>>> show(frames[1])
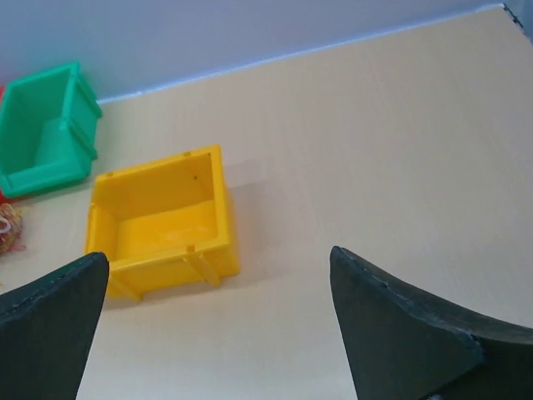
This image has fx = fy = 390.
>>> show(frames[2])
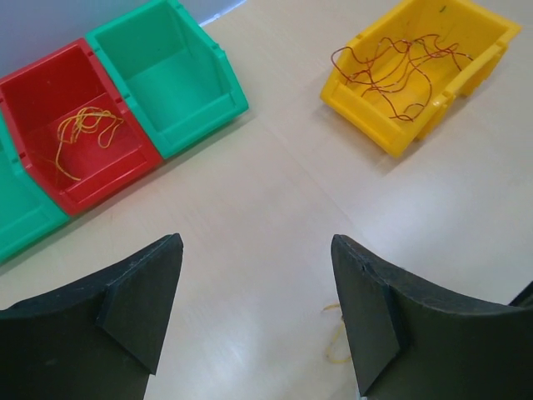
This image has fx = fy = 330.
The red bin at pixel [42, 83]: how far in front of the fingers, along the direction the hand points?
285 mm

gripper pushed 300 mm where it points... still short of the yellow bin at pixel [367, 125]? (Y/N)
N

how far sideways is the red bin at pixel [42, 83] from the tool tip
left: 272 mm

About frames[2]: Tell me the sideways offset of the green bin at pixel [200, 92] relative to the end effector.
left: 86 mm

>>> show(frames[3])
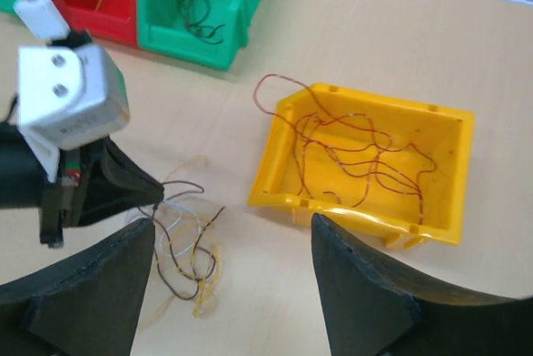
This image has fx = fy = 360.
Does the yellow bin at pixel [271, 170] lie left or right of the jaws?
right

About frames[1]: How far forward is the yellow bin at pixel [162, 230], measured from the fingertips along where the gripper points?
186 mm

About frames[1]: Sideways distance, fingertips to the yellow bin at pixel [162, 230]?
left: 73 mm

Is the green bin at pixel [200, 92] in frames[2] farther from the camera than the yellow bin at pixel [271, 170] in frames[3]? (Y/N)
Y

